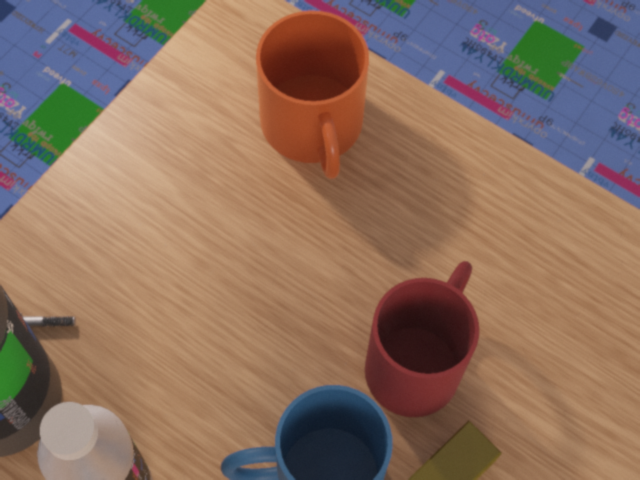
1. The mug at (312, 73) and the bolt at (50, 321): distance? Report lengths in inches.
11.6
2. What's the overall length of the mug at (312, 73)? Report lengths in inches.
4.7
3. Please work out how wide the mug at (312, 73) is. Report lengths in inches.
3.2
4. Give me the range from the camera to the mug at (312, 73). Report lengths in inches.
34.2
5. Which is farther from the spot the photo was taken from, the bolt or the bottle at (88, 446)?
bolt
